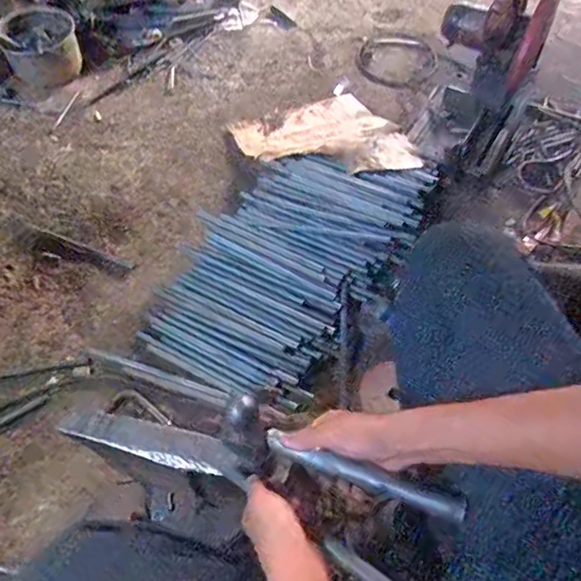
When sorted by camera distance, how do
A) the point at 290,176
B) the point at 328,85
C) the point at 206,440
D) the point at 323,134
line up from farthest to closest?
the point at 328,85, the point at 323,134, the point at 290,176, the point at 206,440

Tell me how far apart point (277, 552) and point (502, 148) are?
1.258 meters

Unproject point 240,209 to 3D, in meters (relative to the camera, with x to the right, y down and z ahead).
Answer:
(-0.121, -0.196, 1.178)

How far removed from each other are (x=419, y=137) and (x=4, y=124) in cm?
125.4

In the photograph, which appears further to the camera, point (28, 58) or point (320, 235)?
point (28, 58)

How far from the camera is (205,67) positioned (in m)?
1.715

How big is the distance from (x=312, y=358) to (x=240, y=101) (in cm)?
95.3

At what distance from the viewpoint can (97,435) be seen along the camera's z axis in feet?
2.089

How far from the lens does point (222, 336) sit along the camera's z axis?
1.055 meters

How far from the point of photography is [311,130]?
146.5 centimetres

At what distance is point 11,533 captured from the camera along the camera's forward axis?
887 mm

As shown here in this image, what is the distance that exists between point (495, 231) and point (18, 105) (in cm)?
148.0

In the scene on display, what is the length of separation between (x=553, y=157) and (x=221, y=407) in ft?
3.713

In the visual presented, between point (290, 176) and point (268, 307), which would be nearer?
point (268, 307)

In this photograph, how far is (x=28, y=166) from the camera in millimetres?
1415

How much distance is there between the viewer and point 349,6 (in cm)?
195.5

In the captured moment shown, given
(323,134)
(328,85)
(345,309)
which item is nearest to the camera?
(345,309)

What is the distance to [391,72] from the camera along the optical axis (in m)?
1.700

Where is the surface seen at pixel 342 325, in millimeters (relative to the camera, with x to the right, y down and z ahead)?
(112, 75, 1045)

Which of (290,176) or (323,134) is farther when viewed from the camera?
(323,134)

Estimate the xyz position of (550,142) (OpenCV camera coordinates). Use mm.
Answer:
(752, -428, 1375)

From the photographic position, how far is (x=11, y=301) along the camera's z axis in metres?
1.153

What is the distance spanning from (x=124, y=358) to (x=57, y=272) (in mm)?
308
